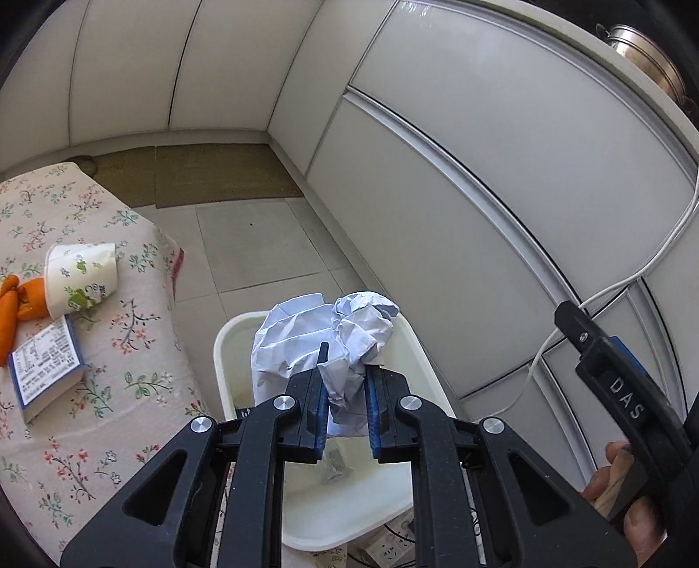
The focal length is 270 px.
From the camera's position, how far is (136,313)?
0.186 m

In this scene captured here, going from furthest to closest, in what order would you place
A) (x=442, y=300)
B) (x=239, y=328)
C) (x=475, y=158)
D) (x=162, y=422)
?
1. (x=442, y=300)
2. (x=475, y=158)
3. (x=239, y=328)
4. (x=162, y=422)

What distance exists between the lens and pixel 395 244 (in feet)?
1.845

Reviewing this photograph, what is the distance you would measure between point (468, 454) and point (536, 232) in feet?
1.299

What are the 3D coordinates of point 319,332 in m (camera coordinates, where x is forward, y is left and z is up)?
(0.109, 0.012, -0.019)

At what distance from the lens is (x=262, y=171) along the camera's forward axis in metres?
0.861

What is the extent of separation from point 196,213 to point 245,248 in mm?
185

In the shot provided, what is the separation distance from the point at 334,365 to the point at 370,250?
548mm

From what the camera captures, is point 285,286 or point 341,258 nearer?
point 285,286

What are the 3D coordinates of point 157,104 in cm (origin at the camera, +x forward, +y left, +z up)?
(56.4, 63.6, 59.8)

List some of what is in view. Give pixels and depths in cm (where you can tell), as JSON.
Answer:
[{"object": "small box", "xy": [44, 367]}, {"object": "paper cup", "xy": [81, 280]}, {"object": "white plastic bin", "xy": [227, 350], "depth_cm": 22.2}, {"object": "flowered cloth", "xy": [109, 376]}]

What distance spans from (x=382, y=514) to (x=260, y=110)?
1.142 m

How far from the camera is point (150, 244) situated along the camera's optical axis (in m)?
0.242

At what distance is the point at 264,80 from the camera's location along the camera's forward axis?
2.366ft

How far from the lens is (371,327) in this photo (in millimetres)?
101

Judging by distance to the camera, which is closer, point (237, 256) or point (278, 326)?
point (278, 326)

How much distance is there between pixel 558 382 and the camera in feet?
1.091

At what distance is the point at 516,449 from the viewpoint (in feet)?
0.168
